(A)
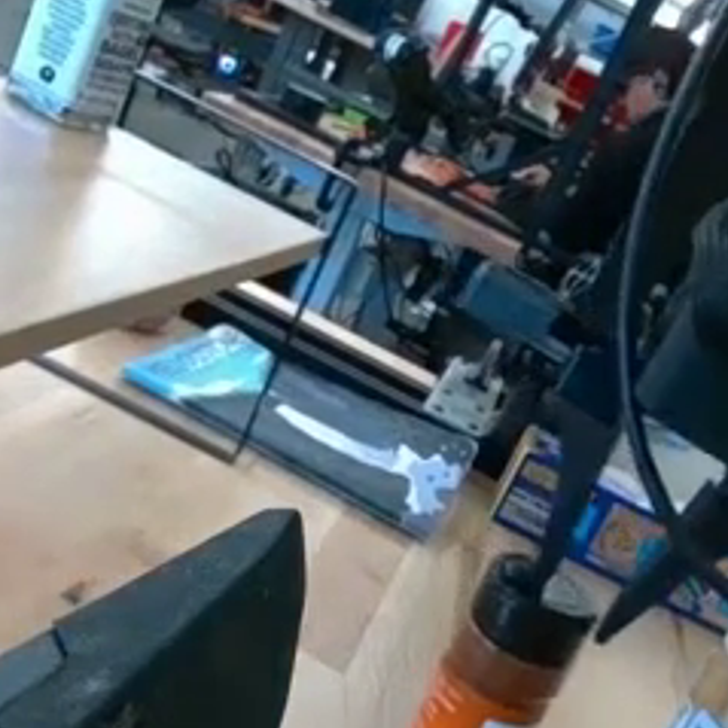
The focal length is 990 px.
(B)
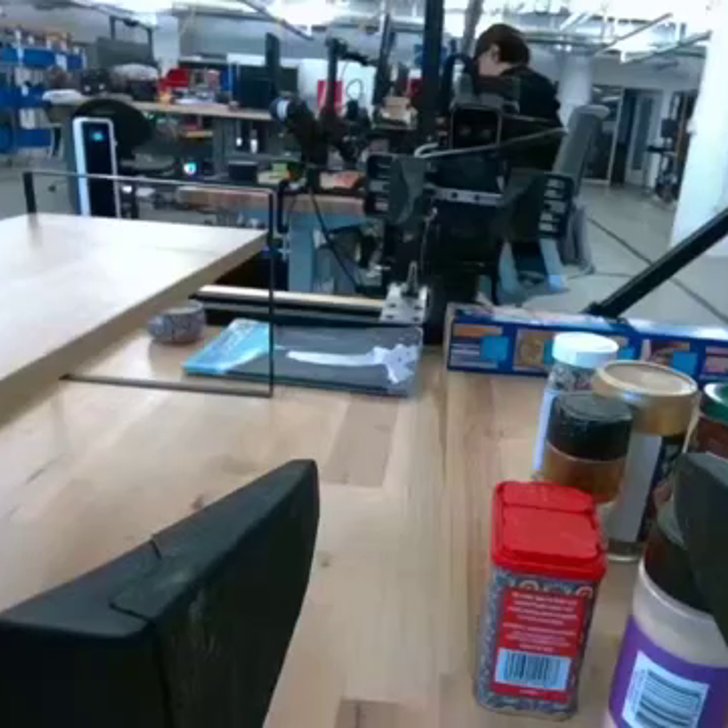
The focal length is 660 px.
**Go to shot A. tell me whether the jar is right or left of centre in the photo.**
left

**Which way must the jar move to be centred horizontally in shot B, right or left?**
left

